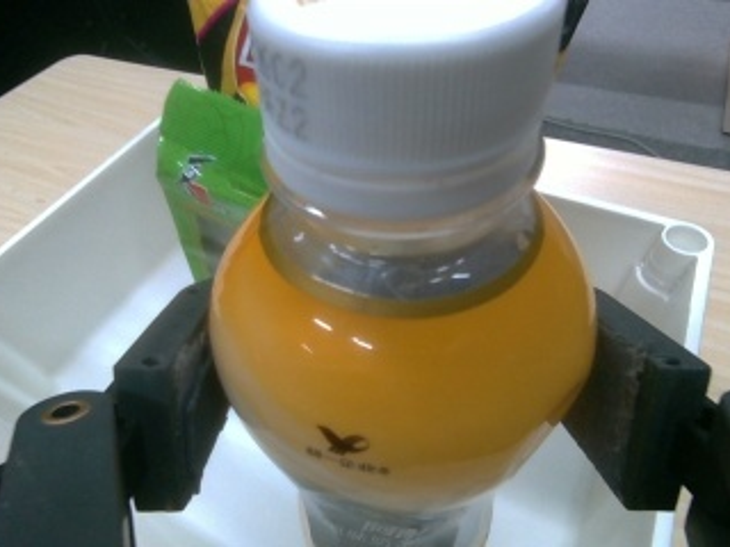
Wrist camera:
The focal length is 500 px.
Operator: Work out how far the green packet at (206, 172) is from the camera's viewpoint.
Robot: Around 17.1 cm.
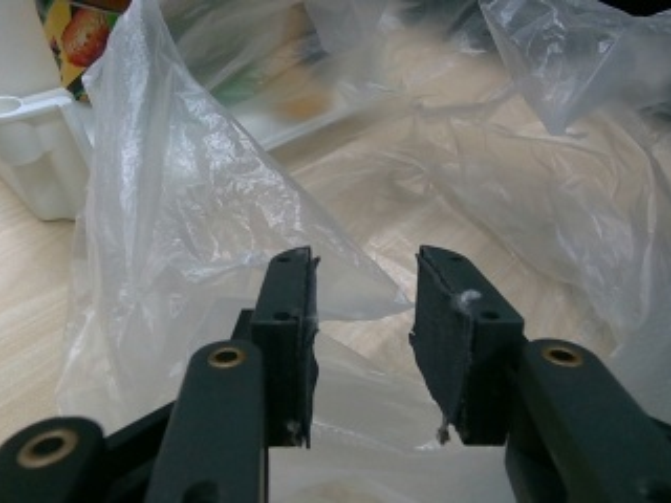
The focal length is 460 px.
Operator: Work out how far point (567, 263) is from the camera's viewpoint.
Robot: Around 24.8 cm.
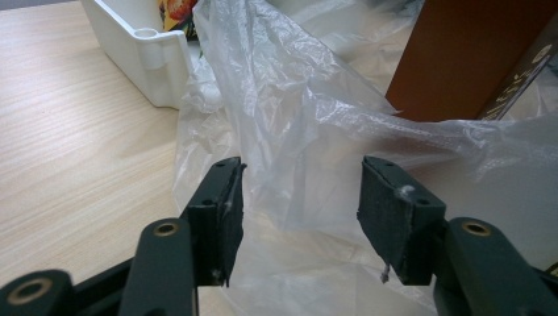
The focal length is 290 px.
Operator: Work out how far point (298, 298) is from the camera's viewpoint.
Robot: Around 16.8 cm.
